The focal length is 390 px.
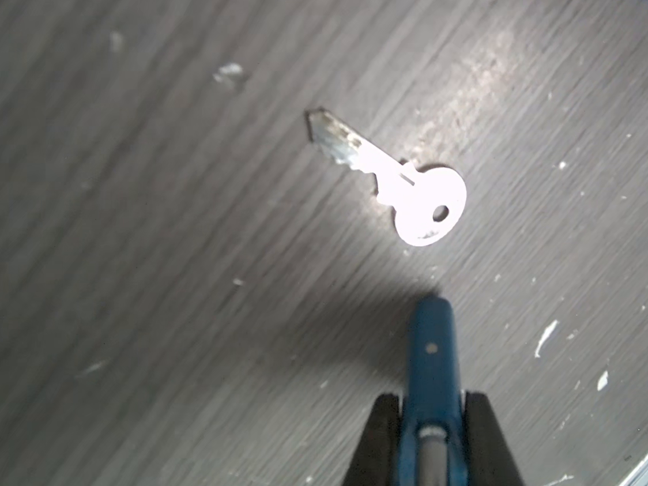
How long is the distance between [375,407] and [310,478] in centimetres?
4.9

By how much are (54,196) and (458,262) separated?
3.26 inches

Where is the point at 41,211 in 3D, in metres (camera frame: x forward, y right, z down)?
(0.076, -0.043, -0.005)

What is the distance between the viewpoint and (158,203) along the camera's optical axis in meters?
0.08

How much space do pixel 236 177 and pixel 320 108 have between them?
2.0 centimetres

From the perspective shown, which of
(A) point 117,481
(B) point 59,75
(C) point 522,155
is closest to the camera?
(B) point 59,75

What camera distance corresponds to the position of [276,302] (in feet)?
0.31

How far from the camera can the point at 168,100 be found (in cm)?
7.0

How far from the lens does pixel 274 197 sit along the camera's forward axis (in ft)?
0.27

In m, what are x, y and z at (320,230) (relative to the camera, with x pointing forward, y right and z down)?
(0.087, 0.000, -0.003)

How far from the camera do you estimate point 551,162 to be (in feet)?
0.30

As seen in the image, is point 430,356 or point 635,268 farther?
point 635,268

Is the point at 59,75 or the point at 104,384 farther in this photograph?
the point at 104,384

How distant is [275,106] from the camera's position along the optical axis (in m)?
0.07

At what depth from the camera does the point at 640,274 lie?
125 millimetres

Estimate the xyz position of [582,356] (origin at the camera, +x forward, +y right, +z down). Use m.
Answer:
(0.141, 0.104, 0.044)

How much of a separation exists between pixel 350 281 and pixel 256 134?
39 millimetres

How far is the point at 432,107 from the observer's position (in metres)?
0.08

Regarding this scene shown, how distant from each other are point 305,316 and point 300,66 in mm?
53

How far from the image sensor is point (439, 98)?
0.253 ft

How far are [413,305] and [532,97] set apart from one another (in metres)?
0.06

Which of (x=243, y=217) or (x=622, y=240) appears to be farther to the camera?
(x=622, y=240)

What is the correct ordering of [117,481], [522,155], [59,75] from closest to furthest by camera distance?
[59,75] → [522,155] → [117,481]
